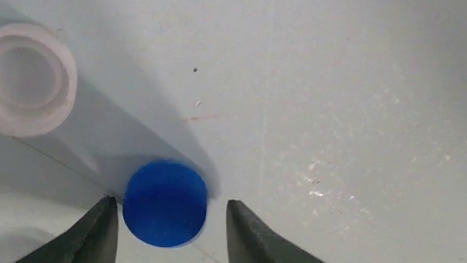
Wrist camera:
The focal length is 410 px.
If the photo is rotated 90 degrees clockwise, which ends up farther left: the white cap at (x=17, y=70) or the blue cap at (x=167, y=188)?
the blue cap
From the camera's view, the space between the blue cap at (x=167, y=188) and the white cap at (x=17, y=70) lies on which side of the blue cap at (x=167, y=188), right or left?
left
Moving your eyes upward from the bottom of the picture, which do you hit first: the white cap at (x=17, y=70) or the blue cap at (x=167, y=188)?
the blue cap
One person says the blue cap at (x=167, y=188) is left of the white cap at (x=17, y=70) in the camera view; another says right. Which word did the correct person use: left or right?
right
